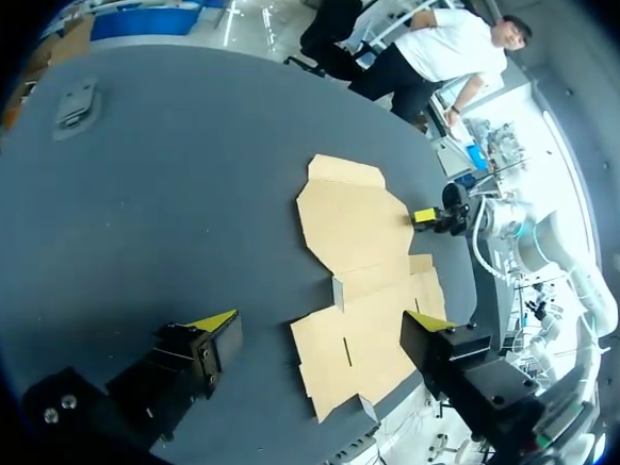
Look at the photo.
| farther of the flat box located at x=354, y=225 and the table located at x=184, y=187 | flat box |
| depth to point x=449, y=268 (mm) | 511 |
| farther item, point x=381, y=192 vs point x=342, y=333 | point x=381, y=192 |
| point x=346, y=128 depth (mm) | 417 |
